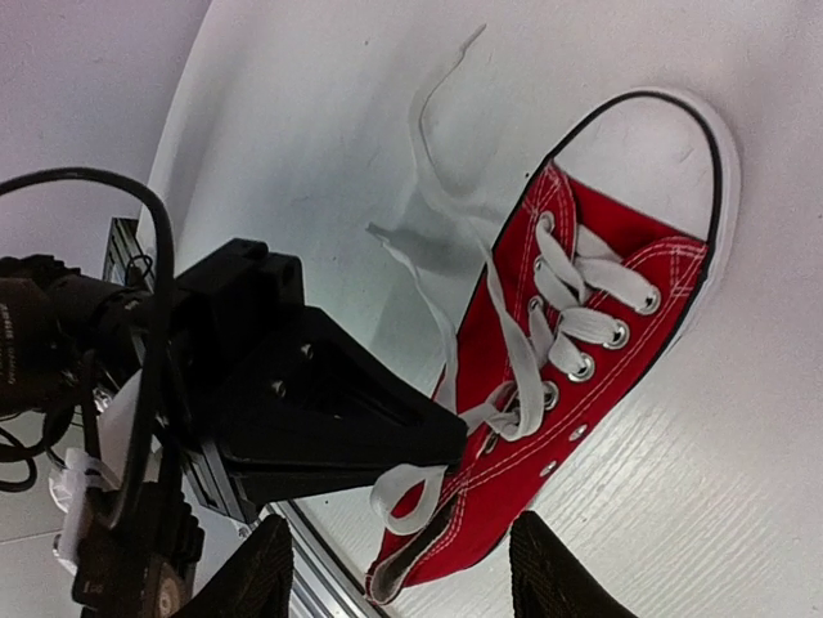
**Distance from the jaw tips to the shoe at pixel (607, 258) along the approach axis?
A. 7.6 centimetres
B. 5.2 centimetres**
A.

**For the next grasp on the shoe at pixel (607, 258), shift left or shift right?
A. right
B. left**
A.

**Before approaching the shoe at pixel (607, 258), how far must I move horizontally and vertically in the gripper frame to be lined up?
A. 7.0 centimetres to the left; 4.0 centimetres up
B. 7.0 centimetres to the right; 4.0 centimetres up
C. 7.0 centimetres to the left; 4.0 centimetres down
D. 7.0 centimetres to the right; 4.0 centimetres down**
B.

